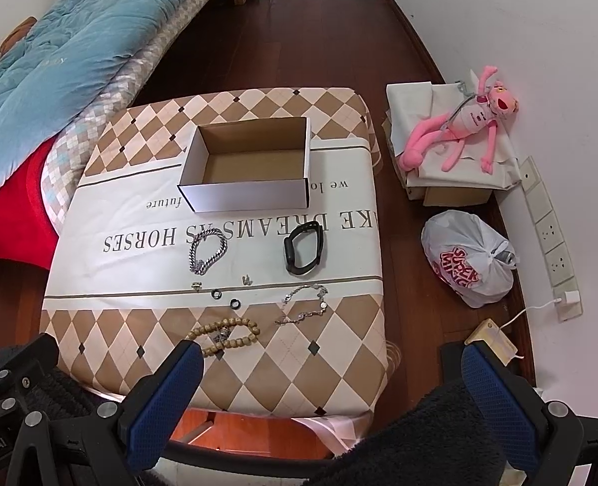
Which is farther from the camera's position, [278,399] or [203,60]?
[203,60]

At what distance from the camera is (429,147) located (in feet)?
2.609

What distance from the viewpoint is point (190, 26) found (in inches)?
65.09

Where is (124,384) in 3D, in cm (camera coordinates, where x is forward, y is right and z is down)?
(34.9, -25.0, 19.2)

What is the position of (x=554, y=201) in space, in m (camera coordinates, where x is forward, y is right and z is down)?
(0.558, 0.617, -0.110)

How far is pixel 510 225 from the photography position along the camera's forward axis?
0.768m

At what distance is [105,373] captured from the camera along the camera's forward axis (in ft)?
1.166

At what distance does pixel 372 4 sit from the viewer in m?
1.708

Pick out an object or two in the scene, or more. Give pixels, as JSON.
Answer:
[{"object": "thin silver chain", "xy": [303, 305]}]

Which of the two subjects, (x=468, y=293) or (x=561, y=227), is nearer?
(x=561, y=227)

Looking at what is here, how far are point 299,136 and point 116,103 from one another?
21.78 inches

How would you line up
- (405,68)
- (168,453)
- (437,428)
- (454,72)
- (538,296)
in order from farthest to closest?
(405,68) > (454,72) > (538,296) > (168,453) > (437,428)

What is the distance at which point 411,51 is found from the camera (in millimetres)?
1382

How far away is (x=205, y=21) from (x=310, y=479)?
2.378 meters

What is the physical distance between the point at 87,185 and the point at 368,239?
0.544 meters

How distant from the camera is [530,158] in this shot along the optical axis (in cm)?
63.5

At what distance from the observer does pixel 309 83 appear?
125.5cm

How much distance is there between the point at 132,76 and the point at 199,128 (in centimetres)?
49.5
